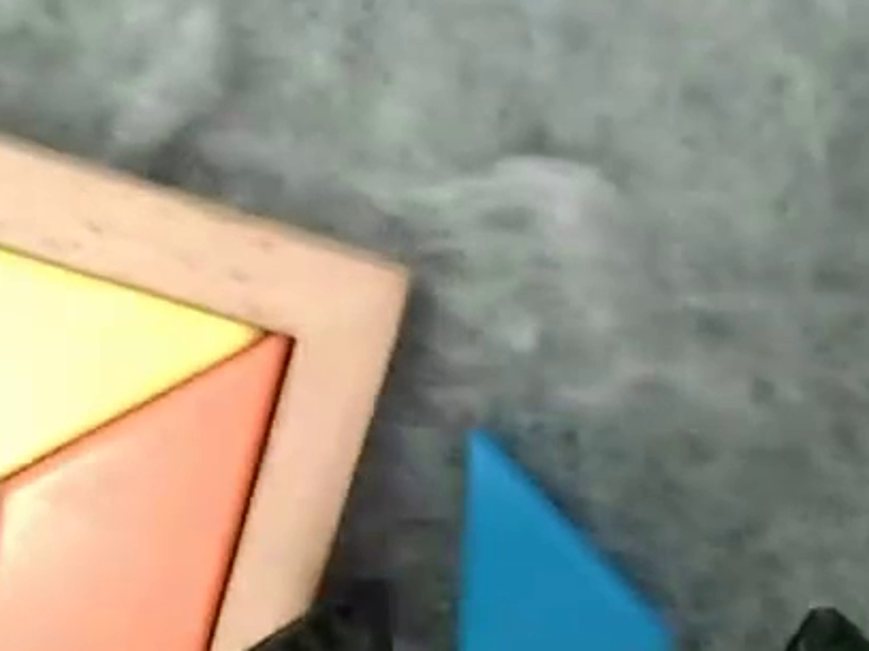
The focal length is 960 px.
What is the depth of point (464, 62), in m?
0.10
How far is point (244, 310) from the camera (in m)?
0.10
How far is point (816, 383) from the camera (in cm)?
11.5
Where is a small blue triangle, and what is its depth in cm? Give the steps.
Position in the image: (539, 624)
Endpoints: (456, 615), (667, 627)
Size in the image = sqrt((667 - 456)**2 + (627 - 615)**2) = 211 px
Real size ~ 2.6 cm
Distance = focal length * real size / size in the image = 960 * 2.6 / 211 = 11.8 cm
